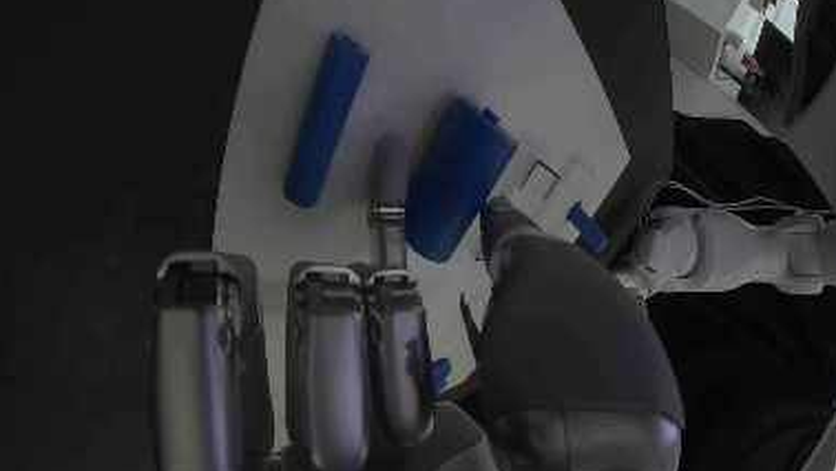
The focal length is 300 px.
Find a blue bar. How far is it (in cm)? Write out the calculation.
Pixel: (324, 120)
Endpoints: (297, 203), (351, 40)
Size in pixels = √((351 − 297)² + (203 − 40)²) = 172 px
Real size ≈ 5.1 cm
Distance = focal length × real size / size in pixels = 300 × 5.1 / 172 = 8.9 cm
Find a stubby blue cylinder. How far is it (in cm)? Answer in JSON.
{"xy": [456, 175], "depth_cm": 12.7}
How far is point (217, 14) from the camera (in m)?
0.07
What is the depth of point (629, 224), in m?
0.53
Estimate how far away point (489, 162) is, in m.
0.12
